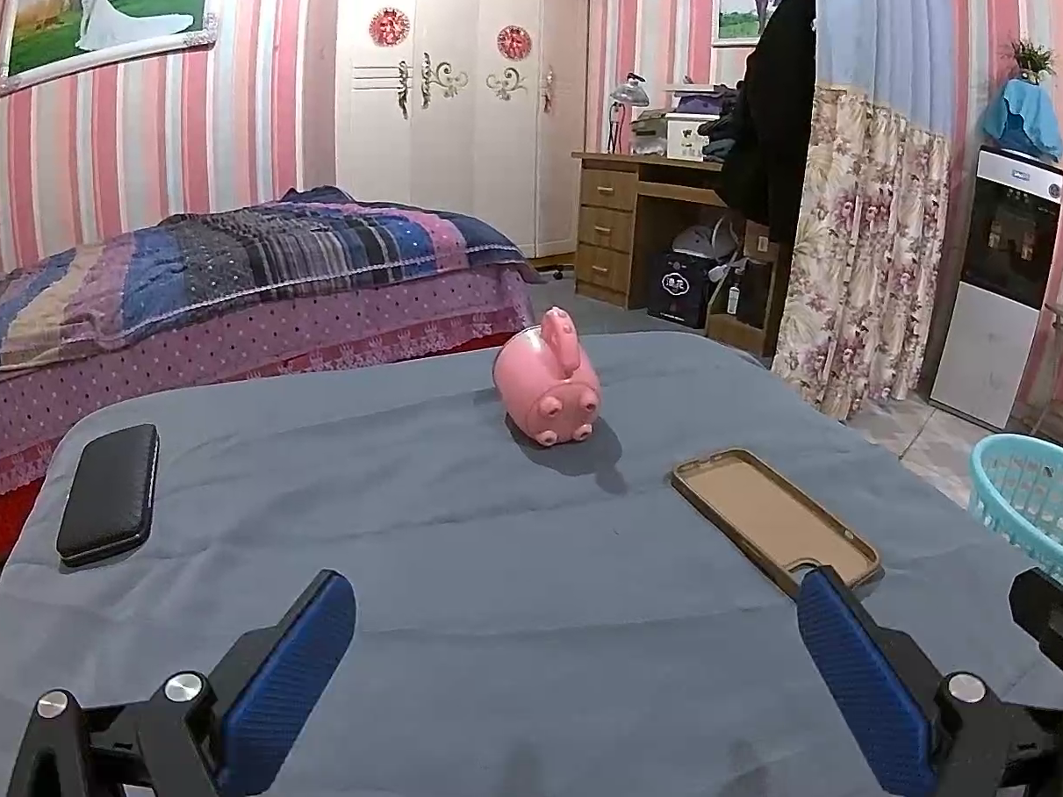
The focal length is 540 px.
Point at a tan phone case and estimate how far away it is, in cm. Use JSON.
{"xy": [765, 516], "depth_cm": 34.1}
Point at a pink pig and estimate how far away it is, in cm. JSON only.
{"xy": [546, 382], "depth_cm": 38.9}
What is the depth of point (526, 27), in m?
2.460
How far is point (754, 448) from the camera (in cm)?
42.1
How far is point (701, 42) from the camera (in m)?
2.278
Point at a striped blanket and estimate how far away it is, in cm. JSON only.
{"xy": [132, 286], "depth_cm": 85.8}
